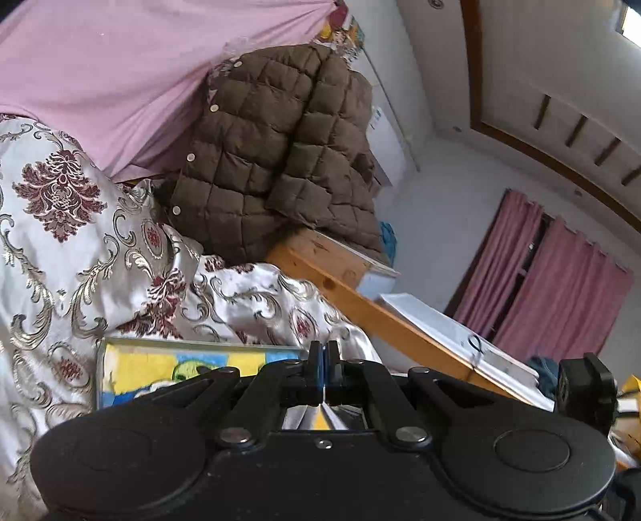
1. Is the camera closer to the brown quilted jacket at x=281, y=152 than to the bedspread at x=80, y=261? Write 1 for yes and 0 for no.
0
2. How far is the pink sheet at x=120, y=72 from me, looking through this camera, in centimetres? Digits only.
49.3
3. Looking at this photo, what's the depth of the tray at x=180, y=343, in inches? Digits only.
15.8
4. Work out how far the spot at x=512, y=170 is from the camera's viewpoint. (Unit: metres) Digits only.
2.483
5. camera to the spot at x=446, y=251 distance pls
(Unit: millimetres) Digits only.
2771
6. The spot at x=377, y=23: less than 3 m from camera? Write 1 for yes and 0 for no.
1
